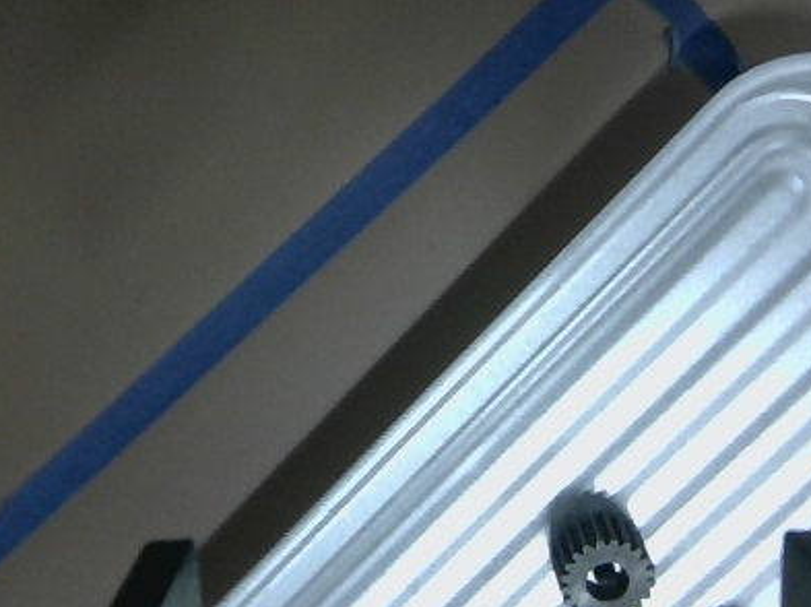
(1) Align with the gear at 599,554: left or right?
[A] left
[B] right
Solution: B
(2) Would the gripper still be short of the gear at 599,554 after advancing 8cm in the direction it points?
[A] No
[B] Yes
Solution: A
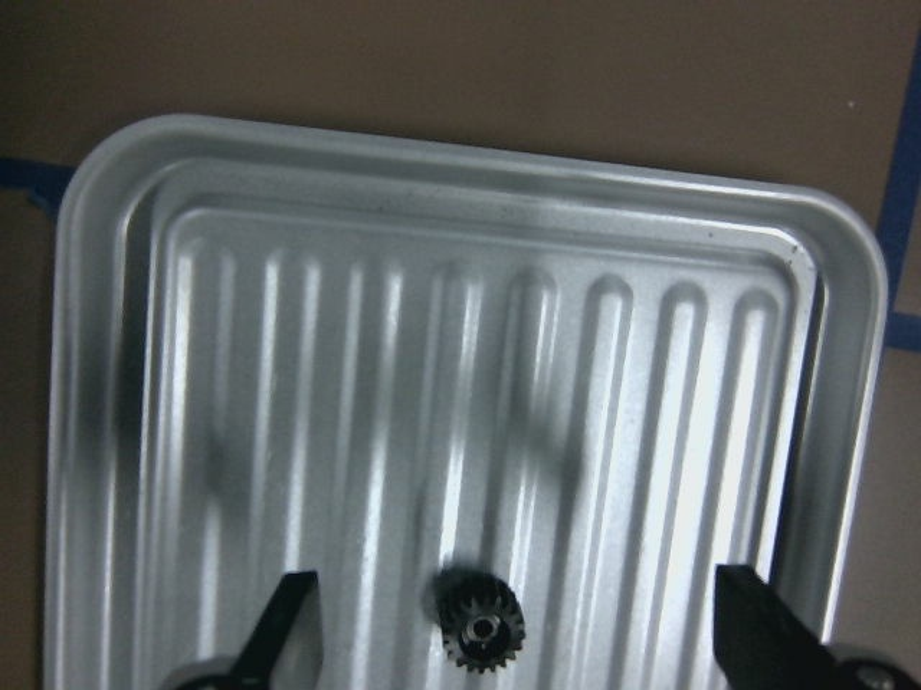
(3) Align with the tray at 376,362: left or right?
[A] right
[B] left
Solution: B
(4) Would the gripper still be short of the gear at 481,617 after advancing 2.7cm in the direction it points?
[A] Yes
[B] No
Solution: B
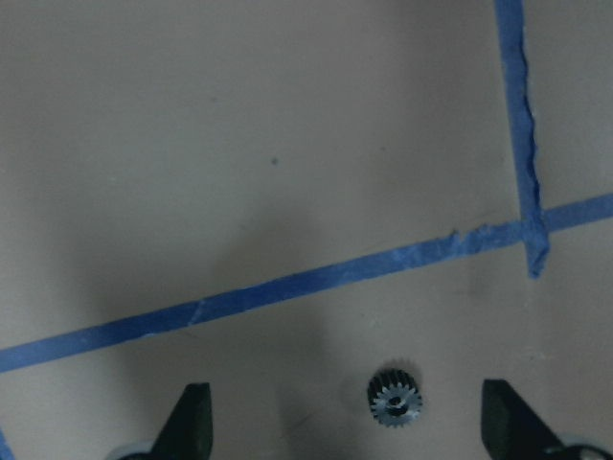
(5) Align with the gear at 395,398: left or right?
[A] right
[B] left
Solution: A
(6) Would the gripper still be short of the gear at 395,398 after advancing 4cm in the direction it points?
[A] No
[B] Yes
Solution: A
